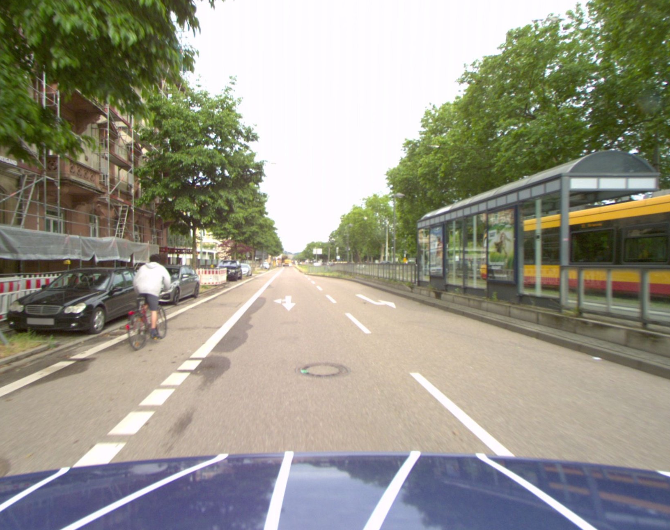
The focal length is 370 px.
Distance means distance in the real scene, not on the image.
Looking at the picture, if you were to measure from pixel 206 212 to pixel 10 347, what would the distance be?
13370 millimetres

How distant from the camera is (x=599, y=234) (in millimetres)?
17883

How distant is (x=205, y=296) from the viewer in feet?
57.6

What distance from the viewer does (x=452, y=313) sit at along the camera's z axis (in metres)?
11.0

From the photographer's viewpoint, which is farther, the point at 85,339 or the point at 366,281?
the point at 366,281

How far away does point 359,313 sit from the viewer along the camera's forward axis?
1145 centimetres

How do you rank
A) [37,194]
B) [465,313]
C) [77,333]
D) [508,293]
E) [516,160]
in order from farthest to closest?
[516,160] → [37,194] → [465,313] → [508,293] → [77,333]

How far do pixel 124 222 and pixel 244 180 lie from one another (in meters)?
7.04

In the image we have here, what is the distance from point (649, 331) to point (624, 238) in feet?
29.6

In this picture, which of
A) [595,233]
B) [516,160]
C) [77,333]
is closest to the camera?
[77,333]

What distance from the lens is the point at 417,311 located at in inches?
456

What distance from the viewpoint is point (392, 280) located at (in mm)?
19569

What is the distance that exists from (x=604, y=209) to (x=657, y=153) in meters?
15.6

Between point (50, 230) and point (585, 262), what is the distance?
66.9ft

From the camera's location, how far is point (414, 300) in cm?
1429

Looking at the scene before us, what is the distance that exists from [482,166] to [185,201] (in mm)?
21413

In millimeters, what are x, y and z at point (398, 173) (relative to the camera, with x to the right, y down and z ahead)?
(6207, -9535, 40541)

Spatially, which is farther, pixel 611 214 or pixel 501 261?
pixel 611 214

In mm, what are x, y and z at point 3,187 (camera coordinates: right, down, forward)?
(-10601, -2448, 10641)

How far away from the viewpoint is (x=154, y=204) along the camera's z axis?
20964 millimetres

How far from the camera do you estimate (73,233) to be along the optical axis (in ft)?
47.2

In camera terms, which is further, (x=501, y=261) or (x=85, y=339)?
(x=501, y=261)

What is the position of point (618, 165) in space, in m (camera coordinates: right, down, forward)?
(5.30, -1.88, 7.89)
